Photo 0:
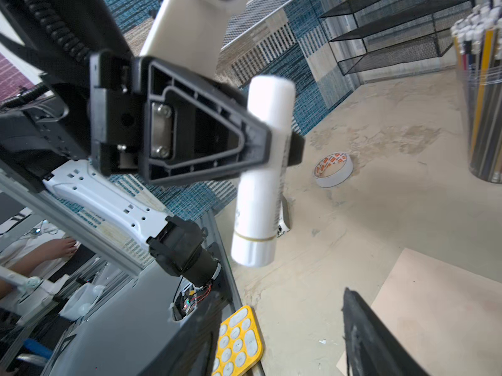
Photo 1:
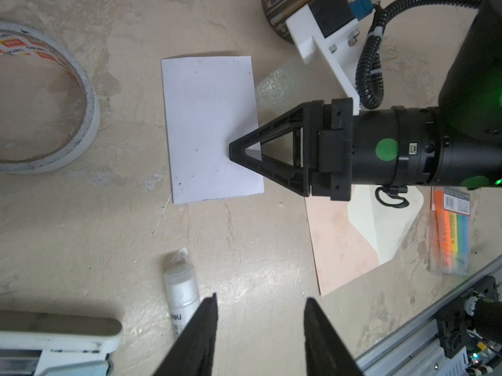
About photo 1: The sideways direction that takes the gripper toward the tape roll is left.
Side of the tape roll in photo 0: right.
